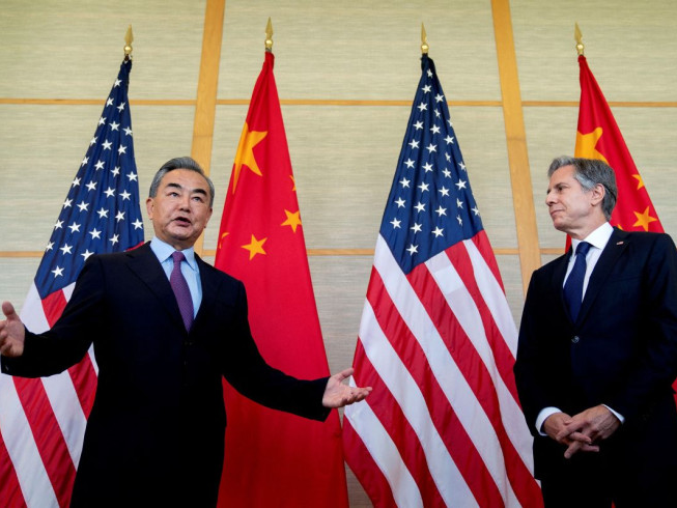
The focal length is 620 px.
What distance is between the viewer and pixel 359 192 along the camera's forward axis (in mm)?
3235

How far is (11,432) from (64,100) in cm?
188

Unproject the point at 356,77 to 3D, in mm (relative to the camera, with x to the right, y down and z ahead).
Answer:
(100, -1000, 3495)

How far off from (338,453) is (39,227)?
6.25ft

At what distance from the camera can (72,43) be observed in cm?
354

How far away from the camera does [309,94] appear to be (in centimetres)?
345

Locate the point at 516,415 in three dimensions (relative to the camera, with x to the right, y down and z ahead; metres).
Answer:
(0.71, 0.64, 2.44)

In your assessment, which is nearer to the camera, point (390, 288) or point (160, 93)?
point (390, 288)

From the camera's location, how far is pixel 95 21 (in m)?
3.61

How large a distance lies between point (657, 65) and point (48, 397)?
3.58m

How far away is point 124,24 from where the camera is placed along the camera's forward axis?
3.60 metres

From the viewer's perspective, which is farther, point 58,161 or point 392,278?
point 58,161

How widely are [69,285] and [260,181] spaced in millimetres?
890

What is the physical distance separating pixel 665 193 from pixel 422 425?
193cm

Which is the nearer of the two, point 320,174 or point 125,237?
point 125,237

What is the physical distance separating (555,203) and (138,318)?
1425mm

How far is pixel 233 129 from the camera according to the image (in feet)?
10.9

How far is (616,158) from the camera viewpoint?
279 cm

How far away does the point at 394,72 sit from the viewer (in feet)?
11.5

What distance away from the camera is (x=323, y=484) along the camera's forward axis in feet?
7.51

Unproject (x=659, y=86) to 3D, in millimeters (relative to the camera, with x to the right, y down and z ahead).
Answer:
(1837, -957, 3507)
